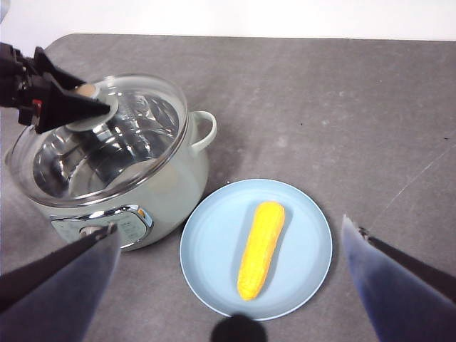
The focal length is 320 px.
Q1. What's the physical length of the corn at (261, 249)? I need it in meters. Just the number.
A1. 0.131

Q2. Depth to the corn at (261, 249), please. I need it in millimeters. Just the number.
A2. 398

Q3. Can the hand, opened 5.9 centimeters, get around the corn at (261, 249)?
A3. yes

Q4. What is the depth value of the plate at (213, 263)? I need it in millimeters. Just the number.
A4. 431

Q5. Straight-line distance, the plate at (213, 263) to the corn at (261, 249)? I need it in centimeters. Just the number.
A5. 7.6

